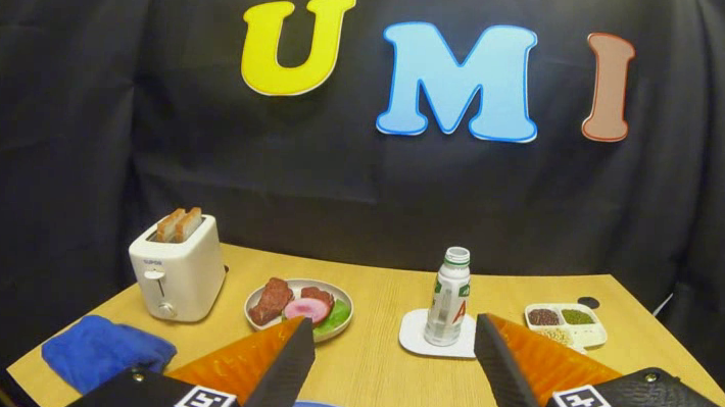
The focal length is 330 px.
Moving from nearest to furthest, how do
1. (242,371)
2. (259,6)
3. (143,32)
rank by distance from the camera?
(242,371) → (259,6) → (143,32)

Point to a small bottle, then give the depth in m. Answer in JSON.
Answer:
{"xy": [448, 298], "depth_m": 0.480}

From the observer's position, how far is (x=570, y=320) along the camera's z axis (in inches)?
19.87

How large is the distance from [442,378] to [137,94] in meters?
1.166

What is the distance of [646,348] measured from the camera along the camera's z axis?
0.387 meters

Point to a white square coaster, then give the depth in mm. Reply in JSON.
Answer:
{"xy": [416, 338], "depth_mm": 522}

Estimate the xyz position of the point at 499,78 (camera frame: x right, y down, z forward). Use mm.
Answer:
(276, -296, 599)

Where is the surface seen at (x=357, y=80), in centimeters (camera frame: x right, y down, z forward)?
(-1.5, -30.3, 67.5)

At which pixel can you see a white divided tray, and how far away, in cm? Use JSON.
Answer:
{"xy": [569, 322], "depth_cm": 50.0}

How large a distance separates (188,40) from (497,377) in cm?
103.0

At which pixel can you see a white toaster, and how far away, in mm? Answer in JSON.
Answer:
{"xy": [176, 273], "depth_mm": 499}

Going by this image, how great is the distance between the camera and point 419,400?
15.02 inches

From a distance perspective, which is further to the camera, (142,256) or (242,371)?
(142,256)

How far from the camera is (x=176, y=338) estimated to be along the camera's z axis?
47.6cm

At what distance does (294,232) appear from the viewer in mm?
831

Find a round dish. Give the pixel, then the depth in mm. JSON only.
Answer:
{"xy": [341, 298], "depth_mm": 627}

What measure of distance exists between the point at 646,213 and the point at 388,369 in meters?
0.712

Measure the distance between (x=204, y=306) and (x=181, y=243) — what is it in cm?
14.3

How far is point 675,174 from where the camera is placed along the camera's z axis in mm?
544

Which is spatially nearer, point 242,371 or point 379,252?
point 242,371

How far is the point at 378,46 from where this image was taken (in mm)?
640

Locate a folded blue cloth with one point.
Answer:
(101, 350)

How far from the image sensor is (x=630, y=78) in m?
0.518
